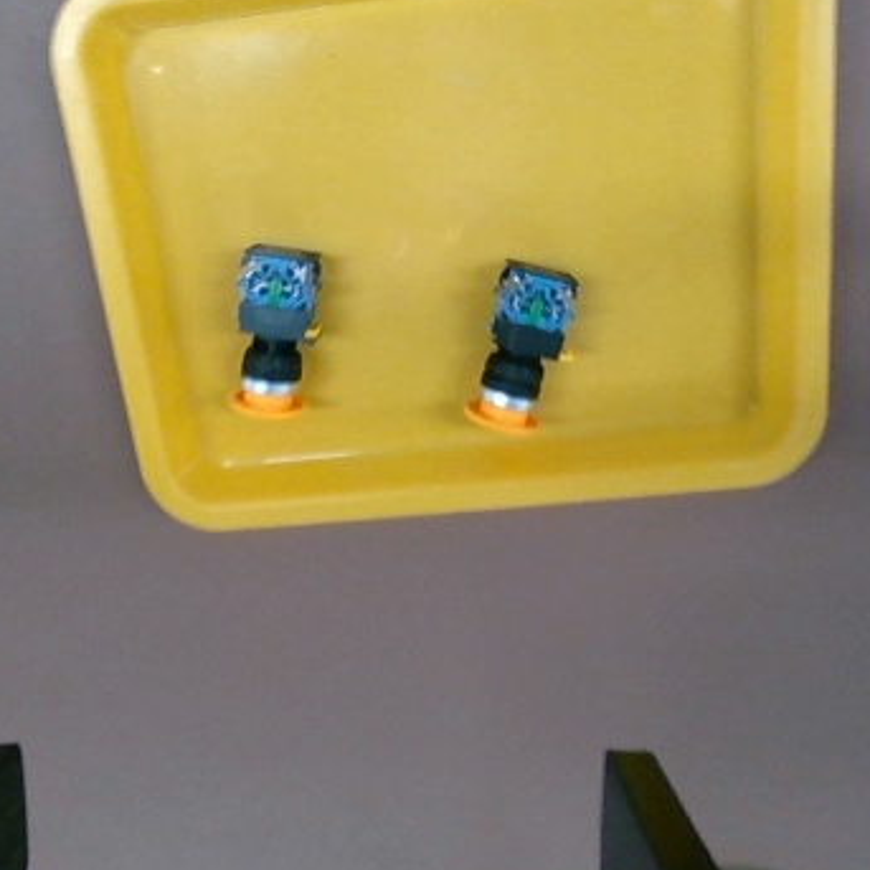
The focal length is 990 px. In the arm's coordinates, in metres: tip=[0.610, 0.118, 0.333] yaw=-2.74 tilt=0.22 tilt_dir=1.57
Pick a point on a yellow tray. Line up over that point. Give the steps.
Yellow tray: pixel (582, 87)
Spot straight below the gripper: (418, 322)
Error right in the image ~ 0.075 m
Error up in the image ~ 0.109 m
Image right, in the arm's axes = (cos(yaw), sin(yaw)) = (cos(-2.74), sin(-2.74)) = (-0.920, -0.391)
Image up, in the arm's axes = (-sin(yaw), cos(yaw)) = (0.391, -0.920)
Move = error right * image right + error up * image up = 0.075 * (-0.920, -0.391) + 0.109 * (0.391, -0.920) = (-0.026, -0.130) m
Goal = tip + move = (0.610, 0.118) + (-0.026, -0.130) = (0.584, -0.012) m
Length of the move = sqrt((-0.026)**2 + (-0.130)**2) = 0.133 m
Lined up already (within 0.02 m)? 0.133 >= 0.02, so no
